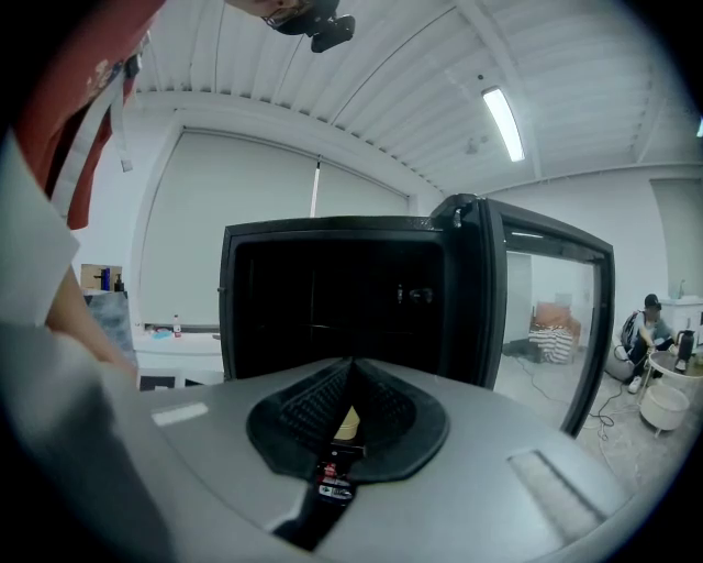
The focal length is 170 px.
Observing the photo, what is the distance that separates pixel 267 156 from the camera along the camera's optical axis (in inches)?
60.46

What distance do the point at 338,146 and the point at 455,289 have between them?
230.5 cm

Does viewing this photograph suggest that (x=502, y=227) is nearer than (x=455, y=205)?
Yes

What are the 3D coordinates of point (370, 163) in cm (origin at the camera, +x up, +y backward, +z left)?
(161.6, -204.2, -24.6)

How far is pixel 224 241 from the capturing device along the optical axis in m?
0.24

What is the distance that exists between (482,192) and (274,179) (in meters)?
3.41

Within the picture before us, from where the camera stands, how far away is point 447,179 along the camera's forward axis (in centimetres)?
256.3

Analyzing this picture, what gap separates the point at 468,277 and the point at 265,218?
1928mm

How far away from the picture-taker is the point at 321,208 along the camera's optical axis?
77.55 inches

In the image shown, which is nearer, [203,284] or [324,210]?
[203,284]

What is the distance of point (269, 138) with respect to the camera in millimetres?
1472

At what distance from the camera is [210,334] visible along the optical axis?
131.7 centimetres

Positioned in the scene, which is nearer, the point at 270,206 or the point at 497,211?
the point at 497,211

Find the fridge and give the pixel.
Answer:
(341,296)

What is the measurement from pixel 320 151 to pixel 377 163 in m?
0.82

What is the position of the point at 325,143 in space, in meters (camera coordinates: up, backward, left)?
(1.652, -1.683, 0.335)

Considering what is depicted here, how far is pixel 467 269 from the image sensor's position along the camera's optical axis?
16.3 cm

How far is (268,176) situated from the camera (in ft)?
5.19
